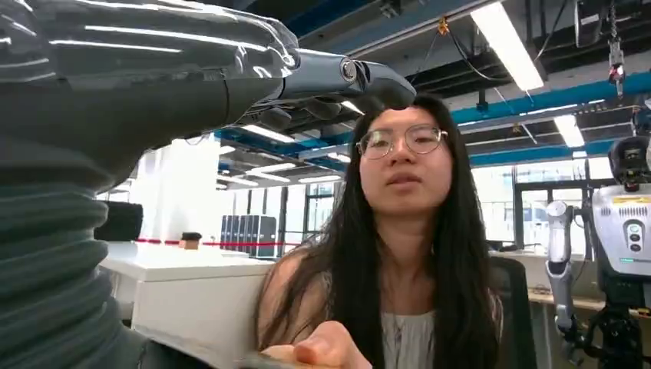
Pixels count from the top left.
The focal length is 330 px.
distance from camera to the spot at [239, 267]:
48.4 cm
